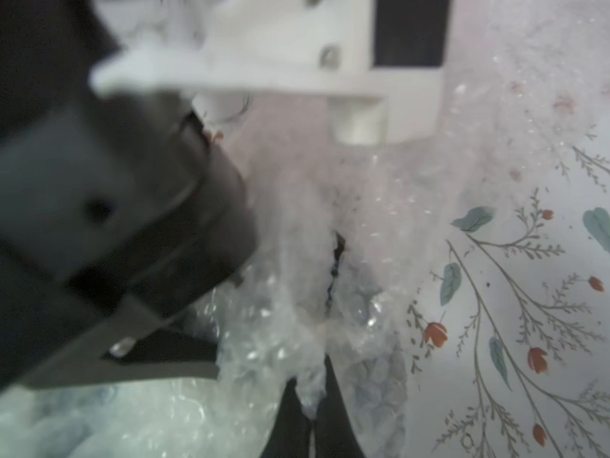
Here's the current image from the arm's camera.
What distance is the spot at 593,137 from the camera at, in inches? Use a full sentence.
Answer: The range from the camera to the spot at 593,137 is 6.3in.
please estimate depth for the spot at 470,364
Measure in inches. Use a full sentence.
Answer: The z-distance from the camera to the spot at 470,364 is 5.1in.
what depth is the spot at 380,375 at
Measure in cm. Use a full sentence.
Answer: In this image, the depth of the spot at 380,375 is roughly 12.7cm.
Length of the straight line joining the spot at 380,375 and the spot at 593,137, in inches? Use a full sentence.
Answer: Between the spot at 380,375 and the spot at 593,137, the distance is 7.8in.
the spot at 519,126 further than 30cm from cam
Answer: nope
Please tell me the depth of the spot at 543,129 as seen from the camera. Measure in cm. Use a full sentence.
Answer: The spot at 543,129 has a depth from the camera of 16.2cm.
